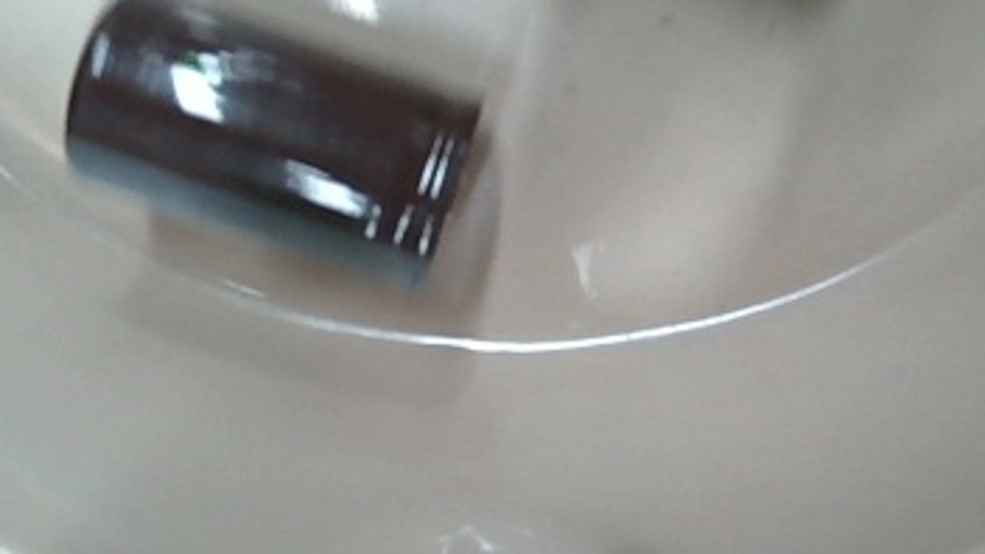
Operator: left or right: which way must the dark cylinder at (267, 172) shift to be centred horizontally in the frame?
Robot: Right.
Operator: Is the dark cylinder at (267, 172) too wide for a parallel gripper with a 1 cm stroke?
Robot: Yes.
